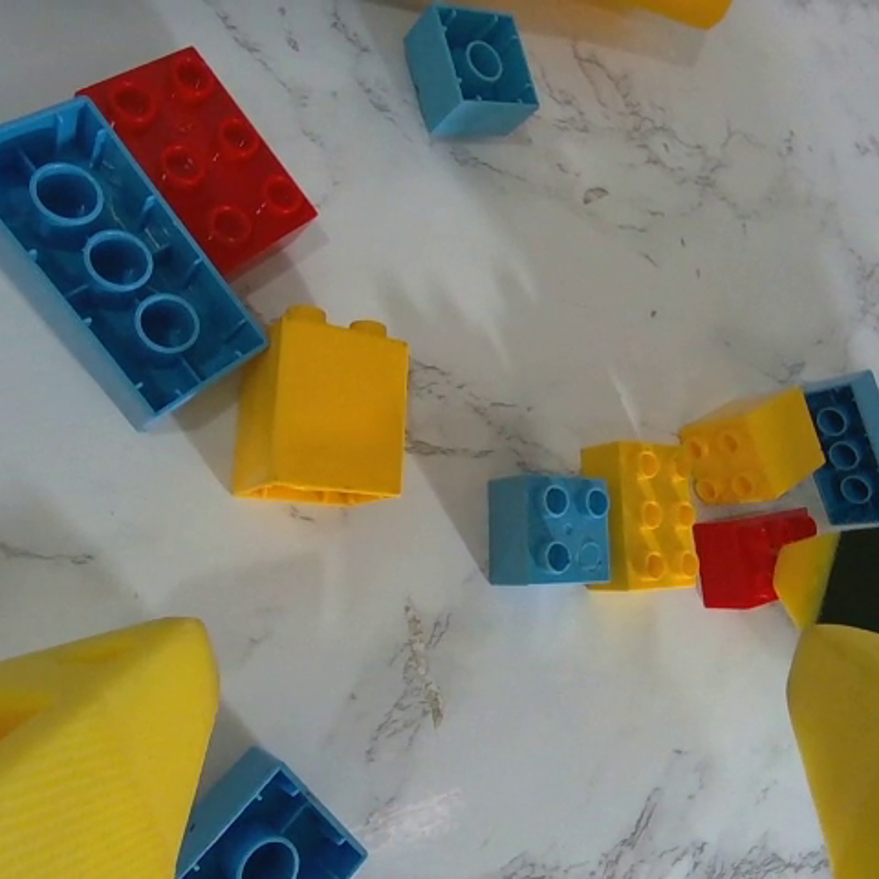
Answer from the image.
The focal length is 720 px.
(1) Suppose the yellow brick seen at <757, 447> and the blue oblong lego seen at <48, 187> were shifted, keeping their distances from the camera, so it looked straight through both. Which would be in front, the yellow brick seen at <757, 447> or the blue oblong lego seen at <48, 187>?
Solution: The blue oblong lego
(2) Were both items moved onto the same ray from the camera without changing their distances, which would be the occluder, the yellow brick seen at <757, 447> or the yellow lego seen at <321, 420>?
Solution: The yellow lego
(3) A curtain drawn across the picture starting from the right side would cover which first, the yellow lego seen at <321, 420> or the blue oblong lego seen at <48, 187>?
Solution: The yellow lego
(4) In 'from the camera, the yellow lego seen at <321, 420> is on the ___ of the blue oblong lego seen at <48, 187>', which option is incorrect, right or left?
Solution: Left
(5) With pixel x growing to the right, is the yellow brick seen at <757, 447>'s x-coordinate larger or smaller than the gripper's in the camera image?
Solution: Larger
